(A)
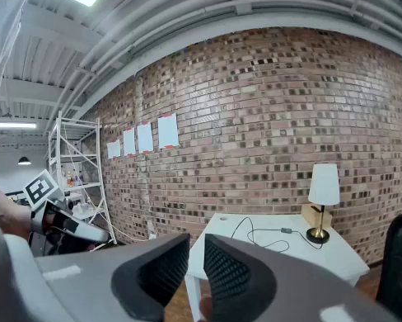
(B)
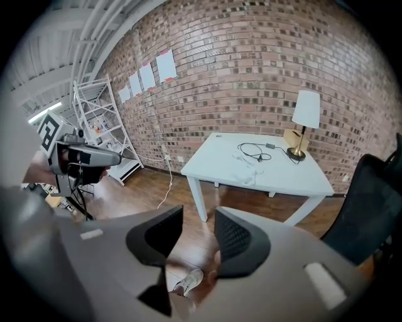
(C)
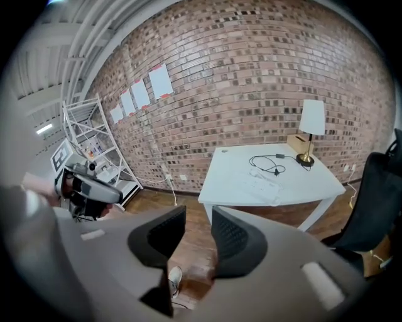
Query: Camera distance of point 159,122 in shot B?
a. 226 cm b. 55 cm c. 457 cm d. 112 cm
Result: d
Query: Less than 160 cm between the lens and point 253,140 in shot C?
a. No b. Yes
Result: b
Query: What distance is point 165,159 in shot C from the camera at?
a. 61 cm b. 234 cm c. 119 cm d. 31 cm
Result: c
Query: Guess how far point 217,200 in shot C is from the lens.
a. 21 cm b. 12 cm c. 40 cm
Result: c
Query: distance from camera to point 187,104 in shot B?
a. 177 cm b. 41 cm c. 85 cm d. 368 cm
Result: c
